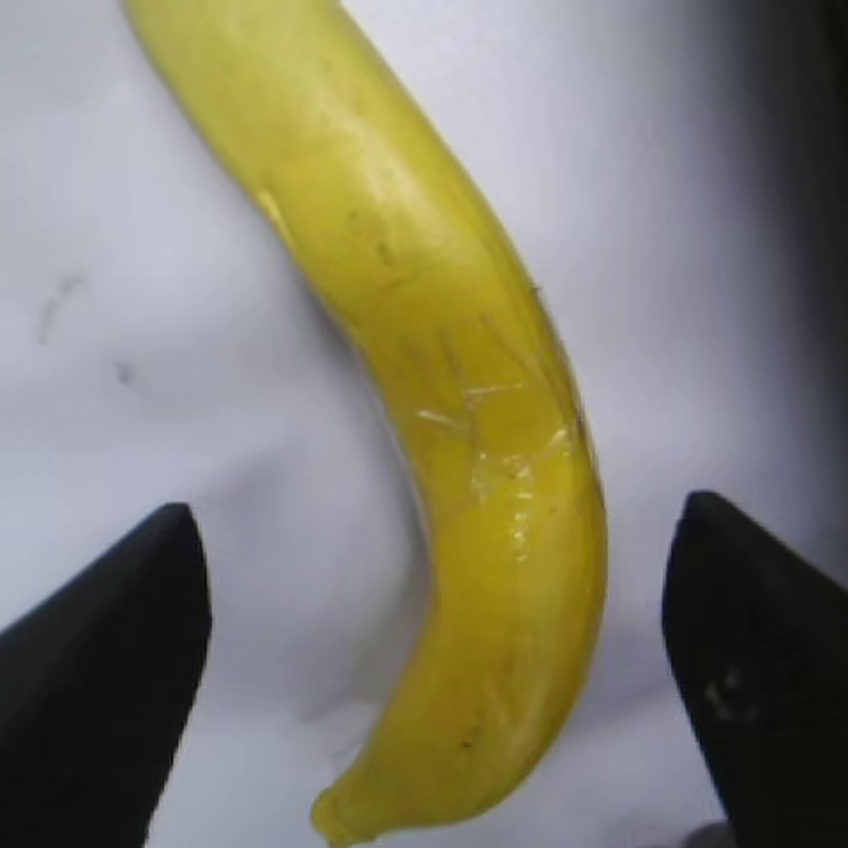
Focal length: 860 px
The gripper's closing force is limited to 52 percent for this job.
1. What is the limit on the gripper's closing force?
The closing force is limited to 52 percent.
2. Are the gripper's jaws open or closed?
Open, with a gap
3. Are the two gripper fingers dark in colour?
Yes, both are dark
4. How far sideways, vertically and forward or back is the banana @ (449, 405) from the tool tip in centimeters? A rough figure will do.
0 right, then 2 up, then 1 forward
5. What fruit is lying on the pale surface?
Banana
